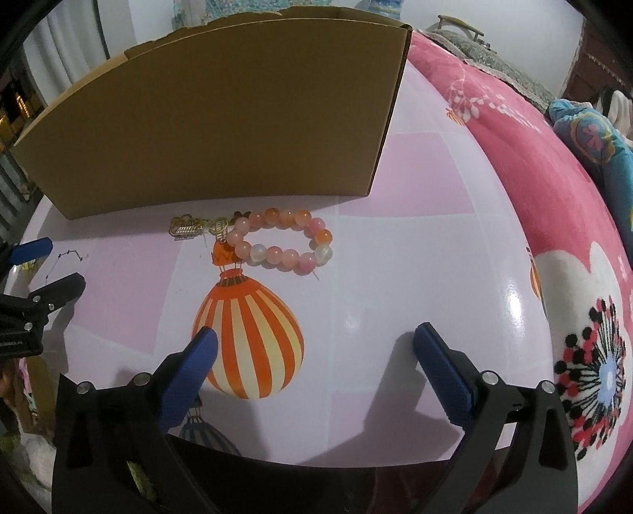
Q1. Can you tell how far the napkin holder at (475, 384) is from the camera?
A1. This photo doesn't show any napkin holder.

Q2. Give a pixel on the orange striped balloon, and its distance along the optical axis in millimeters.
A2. (249, 336), 117 millimetres

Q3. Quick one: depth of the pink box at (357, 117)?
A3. I can't find the pink box in this picture.

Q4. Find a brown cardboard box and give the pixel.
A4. (222, 119)

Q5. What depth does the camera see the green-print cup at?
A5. This image doesn't seem to have a green-print cup in it.

